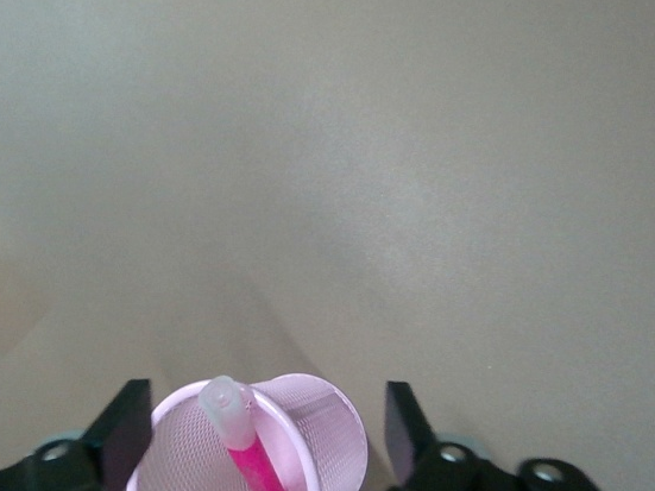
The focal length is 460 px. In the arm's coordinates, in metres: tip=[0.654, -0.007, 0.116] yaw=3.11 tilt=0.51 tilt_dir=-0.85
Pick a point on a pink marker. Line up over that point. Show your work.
Pink marker: at (249, 454)
Spot straight below the gripper: (305, 406)
Offset right in the picture ≈ -0.027 m
Offset up in the picture ≈ -0.020 m
Picture right, in the arm's axes = (cos(yaw), sin(yaw)) = (cos(3.11), sin(3.11)) = (-1.000, 0.032)
Picture up, in the arm's axes = (-sin(yaw), cos(yaw)) = (-0.032, -1.000)
Move = offset right × picture right + offset up × picture up = -0.027 × (-1.000, 0.032) + (-0.020) × (-0.032, -1.000) = (0.028, 0.019) m
New position = tip + move = (0.654, -0.007) + (0.028, 0.019) = (0.682, 0.012) m
Length of the move = √(0.028² + 0.019²) = 0.034 m
Lined up already (within 0.02 m)? 0.034 ≥ 0.02, so no
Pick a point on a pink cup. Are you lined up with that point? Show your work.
Pink cup: at (331, 425)
Spot straight below the gripper: (305, 406)
Offset right in the picture ≈ 0.001 m
Offset up in the picture ≈ -0.010 m
Picture right, in the arm's axes = (cos(yaw), sin(yaw)) = (cos(3.11), sin(3.11)) = (-1.000, 0.032)
Picture up, in the arm's axes = (-sin(yaw), cos(yaw)) = (-0.032, -1.000)
Move = offset right × picture right + offset up × picture up = 0.001 × (-1.000, 0.032) + (-0.010) × (-0.032, -1.000) = (-0.001, 0.010) m
New position = tip + move = (0.654, -0.007) + (-0.001, 0.010) = (0.653, 0.003) m
Length of the move = √((-0.001)² + 0.010²) = 0.010 m
Lined up (within 0.02 m)? 0.010 < 0.02, so yes
